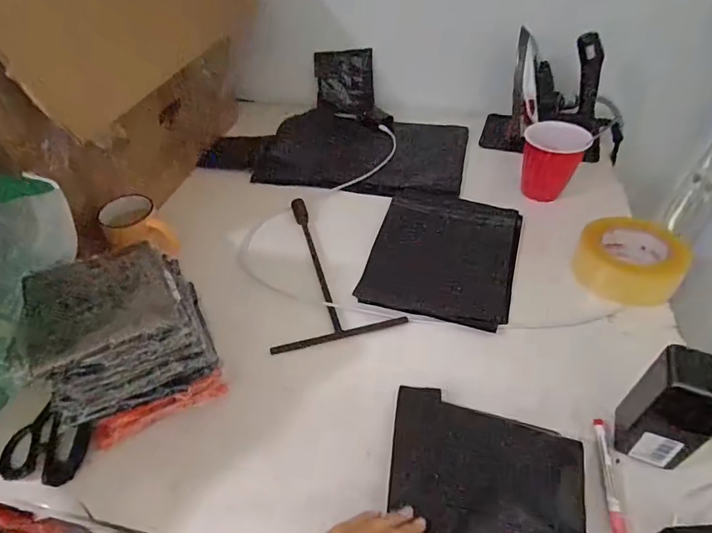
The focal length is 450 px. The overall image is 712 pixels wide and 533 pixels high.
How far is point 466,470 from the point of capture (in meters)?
0.419

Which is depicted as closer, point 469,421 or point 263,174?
point 469,421

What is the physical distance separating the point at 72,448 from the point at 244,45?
79.1cm

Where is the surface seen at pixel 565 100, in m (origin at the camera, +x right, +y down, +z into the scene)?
(0.384, -0.306, 0.856)

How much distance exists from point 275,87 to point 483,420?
0.817 meters

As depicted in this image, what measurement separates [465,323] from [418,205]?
0.814 feet

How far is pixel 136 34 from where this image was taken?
58.9cm

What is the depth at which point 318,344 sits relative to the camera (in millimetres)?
572

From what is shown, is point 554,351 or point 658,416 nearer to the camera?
point 658,416

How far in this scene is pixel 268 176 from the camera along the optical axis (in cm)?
83.3

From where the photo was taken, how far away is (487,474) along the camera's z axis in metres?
0.413

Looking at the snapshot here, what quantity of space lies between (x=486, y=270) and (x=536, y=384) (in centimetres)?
16.9

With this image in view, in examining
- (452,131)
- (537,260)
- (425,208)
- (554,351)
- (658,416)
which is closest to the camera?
(658,416)

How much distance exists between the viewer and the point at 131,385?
423 mm

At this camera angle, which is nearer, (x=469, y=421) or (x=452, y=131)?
(x=469, y=421)

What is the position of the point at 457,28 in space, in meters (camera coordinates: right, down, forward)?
(0.210, -0.501, 0.956)

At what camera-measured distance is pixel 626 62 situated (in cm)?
97.9

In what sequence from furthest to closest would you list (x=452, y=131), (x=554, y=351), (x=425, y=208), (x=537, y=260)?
(x=452, y=131), (x=425, y=208), (x=537, y=260), (x=554, y=351)

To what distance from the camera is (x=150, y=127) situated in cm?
71.3

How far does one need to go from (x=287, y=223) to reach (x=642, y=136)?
2.596ft

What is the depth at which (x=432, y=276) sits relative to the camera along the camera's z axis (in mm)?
646

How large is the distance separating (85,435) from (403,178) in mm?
628

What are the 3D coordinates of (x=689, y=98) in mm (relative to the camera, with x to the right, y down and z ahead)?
(644, -327, 919)
